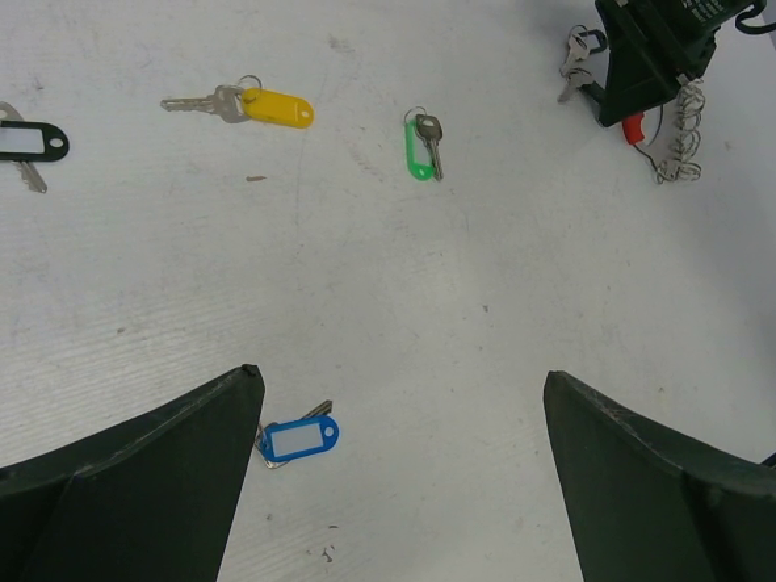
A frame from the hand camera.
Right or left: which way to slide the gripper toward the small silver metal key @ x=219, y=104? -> Left.
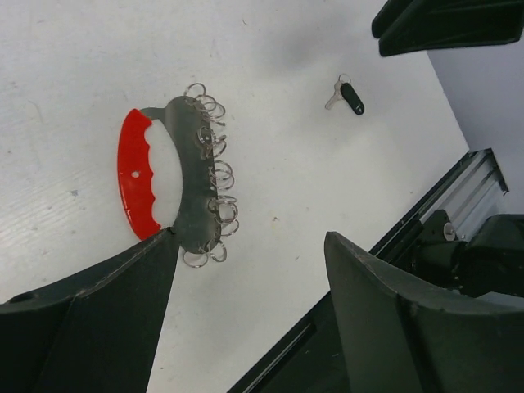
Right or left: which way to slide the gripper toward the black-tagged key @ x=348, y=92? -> Right.
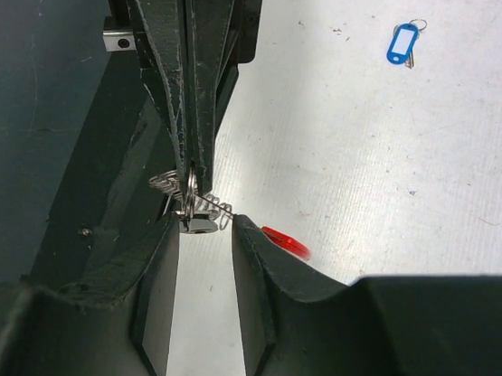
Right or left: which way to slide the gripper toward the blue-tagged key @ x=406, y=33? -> Right.
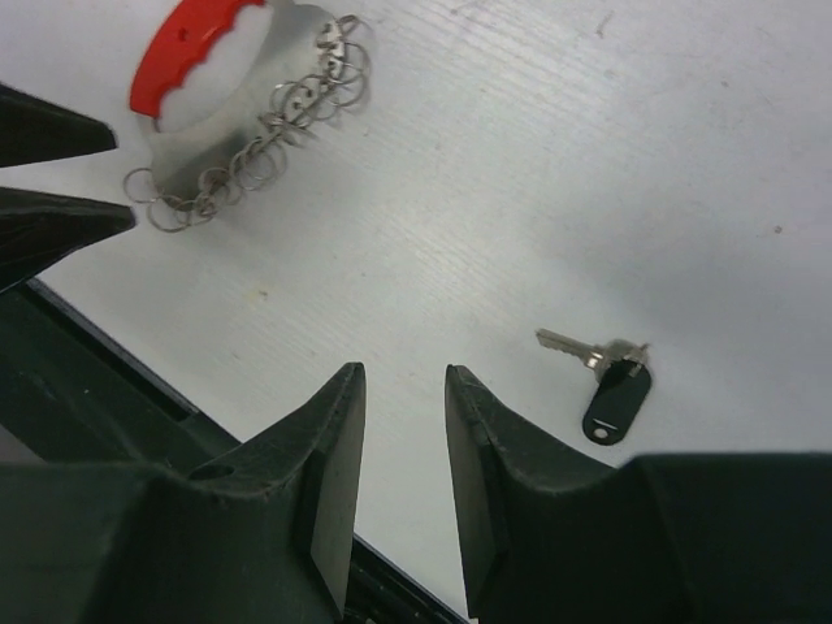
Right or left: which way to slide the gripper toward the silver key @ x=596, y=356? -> Right.
